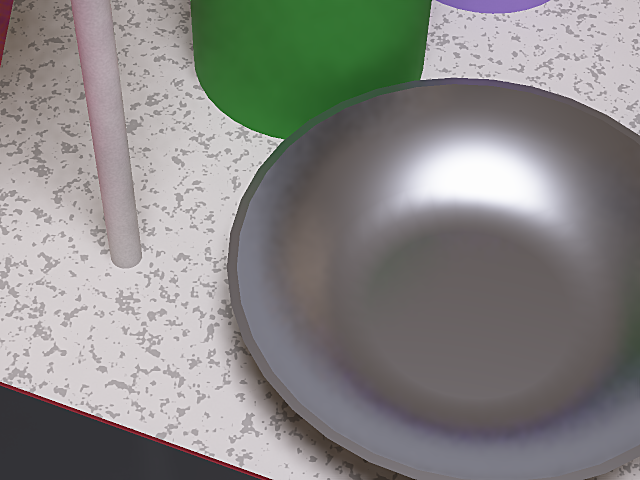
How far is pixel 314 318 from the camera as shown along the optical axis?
17.21 inches

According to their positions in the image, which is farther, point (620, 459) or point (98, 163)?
point (98, 163)

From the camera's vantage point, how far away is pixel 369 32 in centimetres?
45.4

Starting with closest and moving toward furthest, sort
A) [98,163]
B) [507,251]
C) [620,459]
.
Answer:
[620,459]
[98,163]
[507,251]

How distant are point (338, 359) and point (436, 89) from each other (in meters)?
0.100

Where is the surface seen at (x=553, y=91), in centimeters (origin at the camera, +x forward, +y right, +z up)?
(50.9, 8.5, 5.4)

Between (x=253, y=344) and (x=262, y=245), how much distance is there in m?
0.043

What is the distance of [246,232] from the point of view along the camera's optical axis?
43.0 centimetres

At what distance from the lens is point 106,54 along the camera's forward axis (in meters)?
0.378

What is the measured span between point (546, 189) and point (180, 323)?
0.427 feet

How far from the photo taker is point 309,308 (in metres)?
0.438

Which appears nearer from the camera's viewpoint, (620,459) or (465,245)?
(620,459)

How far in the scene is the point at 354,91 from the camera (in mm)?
474

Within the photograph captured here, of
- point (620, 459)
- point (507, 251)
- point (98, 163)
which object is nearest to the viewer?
point (620, 459)

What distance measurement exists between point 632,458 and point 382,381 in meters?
0.082

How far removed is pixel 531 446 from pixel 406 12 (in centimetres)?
14.8

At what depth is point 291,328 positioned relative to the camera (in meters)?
0.428

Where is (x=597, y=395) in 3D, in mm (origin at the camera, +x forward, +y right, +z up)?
(424, 84, -47)

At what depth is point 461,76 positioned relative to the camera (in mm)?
512

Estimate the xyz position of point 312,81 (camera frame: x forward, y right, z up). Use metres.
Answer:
(0.466, -0.002, 0.053)

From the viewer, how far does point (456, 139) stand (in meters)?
0.472

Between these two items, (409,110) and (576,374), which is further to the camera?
(409,110)

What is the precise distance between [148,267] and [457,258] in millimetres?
101
